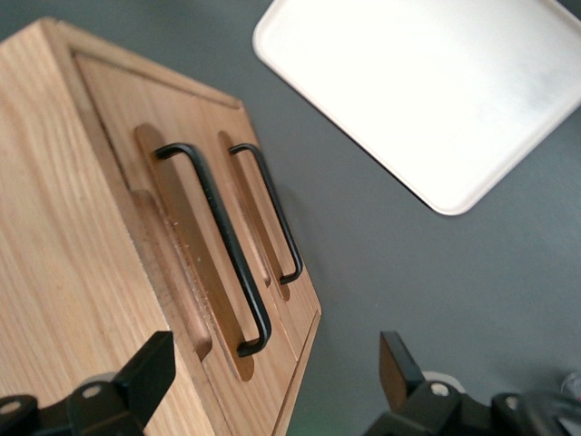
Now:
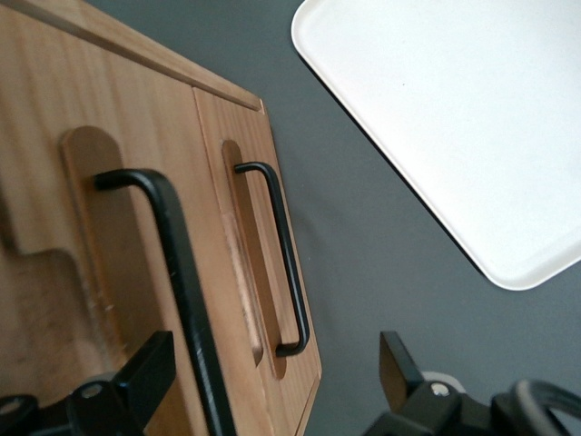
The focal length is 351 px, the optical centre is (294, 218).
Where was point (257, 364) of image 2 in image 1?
[267, 286]
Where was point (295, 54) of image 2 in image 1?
[259, 62]
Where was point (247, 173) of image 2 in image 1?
[239, 154]
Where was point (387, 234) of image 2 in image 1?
[353, 190]
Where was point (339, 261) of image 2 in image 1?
[320, 217]
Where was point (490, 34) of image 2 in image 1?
[403, 25]
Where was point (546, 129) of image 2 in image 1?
[455, 89]
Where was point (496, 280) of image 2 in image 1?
[440, 210]
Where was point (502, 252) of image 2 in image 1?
[441, 188]
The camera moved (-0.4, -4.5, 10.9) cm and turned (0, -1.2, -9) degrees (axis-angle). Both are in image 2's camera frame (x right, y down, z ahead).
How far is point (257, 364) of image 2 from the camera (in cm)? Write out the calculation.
Match in image 1: (267, 286)
Lens distortion: small
With the camera's turn undone = (267, 286) rotated by (0, 1.2, 9) degrees = (264, 281)
Shift in y = 281 - 364 = -83 px
Pixels from centre = 281 - 218 = 63 px
Depth = (focal length · move down - pixels from centre · move ahead) / shift = (351 · (-4.5) - 63 · 10.9) / (-83) = (-1579.5 - 686.7) / (-83) = -2266.2 / (-83) = 27.3 cm
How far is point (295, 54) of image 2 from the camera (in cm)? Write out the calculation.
Match in image 1: (259, 62)
Lens distortion: small
With the camera's turn undone = (259, 62) rotated by (0, 1.2, 9) degrees = (291, 59)
Shift in y = 59 - 54 = 5 px, too small to triangulate
Estimated depth ≈ 39.1 cm
